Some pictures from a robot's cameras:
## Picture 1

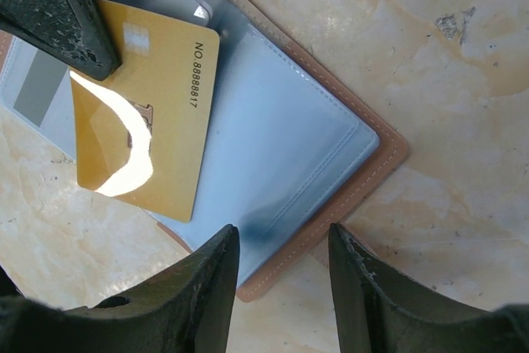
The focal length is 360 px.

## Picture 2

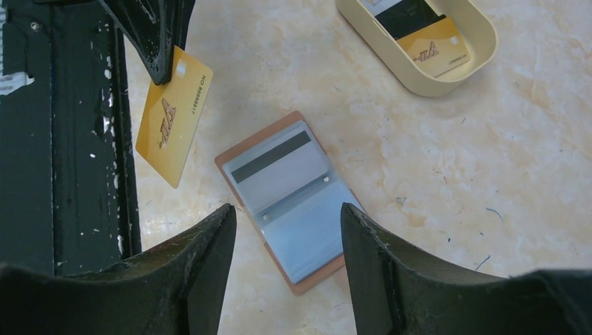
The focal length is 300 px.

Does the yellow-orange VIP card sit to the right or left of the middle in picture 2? left
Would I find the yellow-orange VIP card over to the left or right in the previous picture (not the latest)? left
